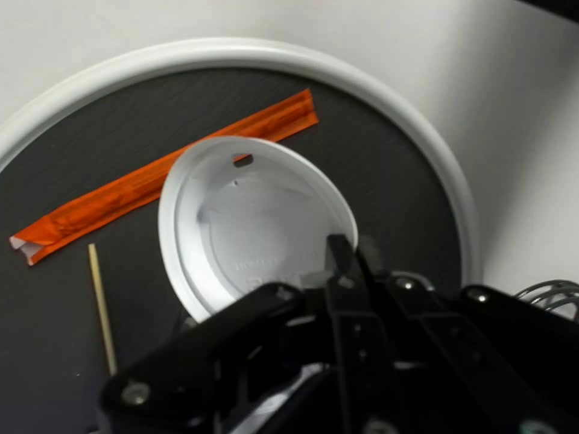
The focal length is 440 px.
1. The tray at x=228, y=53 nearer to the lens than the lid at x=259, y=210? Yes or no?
No
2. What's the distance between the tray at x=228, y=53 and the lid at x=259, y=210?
About 16.6 cm
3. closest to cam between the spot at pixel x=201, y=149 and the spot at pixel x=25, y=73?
The spot at pixel x=201, y=149
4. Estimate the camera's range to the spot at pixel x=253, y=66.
About 30.5 cm
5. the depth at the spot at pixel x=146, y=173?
About 29.7 cm
